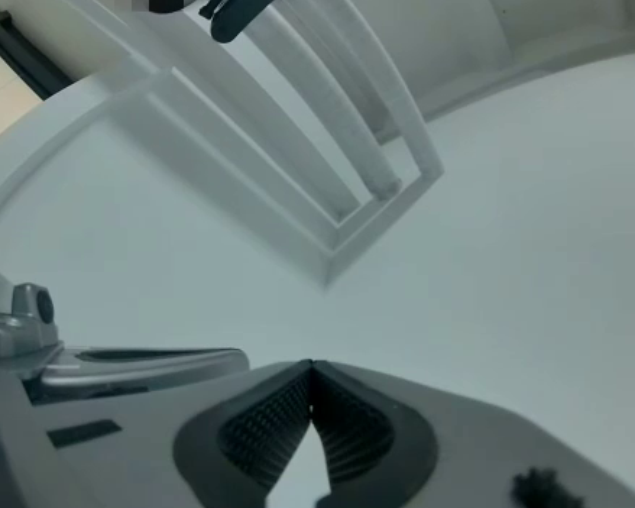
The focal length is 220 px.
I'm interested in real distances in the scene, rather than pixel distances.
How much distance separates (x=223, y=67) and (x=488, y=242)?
104.5cm

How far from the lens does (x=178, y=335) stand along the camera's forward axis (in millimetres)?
441

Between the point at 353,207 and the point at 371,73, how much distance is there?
23.40 inches

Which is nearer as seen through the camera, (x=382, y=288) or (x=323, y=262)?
(x=382, y=288)

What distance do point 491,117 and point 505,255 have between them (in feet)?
2.454

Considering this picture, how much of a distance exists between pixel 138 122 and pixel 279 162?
53.3 centimetres

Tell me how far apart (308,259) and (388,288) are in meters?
0.326

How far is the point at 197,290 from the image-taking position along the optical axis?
1.655 feet

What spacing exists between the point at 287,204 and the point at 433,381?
0.740 meters

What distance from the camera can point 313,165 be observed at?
35.78 inches

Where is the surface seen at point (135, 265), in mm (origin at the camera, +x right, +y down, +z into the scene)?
(-407, 27, 403)

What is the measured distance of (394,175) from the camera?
875 millimetres

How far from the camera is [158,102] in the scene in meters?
0.492

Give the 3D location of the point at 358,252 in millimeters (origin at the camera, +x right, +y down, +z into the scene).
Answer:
(160, -6, 854)

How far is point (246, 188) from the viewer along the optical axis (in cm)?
69.9

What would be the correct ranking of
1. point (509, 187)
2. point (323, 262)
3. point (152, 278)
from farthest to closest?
1. point (323, 262)
2. point (509, 187)
3. point (152, 278)

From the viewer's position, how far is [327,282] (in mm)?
868

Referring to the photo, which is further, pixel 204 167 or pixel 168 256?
pixel 204 167

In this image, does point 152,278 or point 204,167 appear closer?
point 152,278

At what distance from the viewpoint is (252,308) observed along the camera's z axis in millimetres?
611

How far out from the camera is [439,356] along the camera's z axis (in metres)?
0.462

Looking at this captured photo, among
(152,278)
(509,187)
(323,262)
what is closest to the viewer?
(152,278)

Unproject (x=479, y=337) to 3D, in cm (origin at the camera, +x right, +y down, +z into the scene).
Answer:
(37.7, 19.6, 42.4)
